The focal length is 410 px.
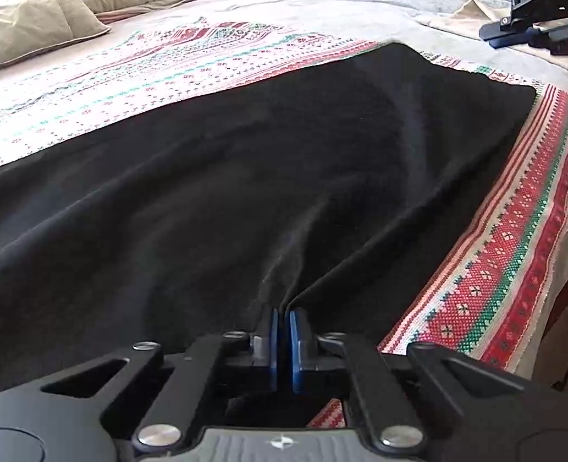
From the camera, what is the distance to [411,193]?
9.09 inches

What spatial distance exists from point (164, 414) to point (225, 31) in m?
0.695

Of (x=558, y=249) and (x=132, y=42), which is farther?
(x=132, y=42)

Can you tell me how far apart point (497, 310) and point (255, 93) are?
0.296m

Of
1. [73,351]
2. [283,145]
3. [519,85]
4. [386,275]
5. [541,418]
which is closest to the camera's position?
[541,418]

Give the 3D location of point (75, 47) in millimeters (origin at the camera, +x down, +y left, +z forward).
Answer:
(-382, 438, 718)

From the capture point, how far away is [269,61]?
1.589 ft

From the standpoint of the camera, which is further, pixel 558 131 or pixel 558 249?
pixel 558 131

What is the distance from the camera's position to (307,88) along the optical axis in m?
0.384

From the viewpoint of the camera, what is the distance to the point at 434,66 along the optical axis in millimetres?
454

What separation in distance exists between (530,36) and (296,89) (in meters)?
0.232

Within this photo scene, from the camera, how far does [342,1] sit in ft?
3.147

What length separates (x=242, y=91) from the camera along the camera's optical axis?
0.385 meters

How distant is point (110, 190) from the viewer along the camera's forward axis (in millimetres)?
222

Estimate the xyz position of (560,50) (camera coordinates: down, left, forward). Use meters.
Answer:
(-0.162, -0.253, 0.285)

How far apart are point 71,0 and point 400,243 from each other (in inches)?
38.48

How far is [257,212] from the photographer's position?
0.216 meters

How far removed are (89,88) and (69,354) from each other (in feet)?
1.367

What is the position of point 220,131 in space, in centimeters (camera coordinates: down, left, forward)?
(-7.4, 4.8, 30.1)

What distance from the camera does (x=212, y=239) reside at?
200 millimetres

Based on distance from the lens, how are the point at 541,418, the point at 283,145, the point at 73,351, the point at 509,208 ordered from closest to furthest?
the point at 541,418, the point at 73,351, the point at 509,208, the point at 283,145

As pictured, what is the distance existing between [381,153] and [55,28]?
0.820 metres

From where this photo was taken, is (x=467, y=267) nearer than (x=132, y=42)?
Yes
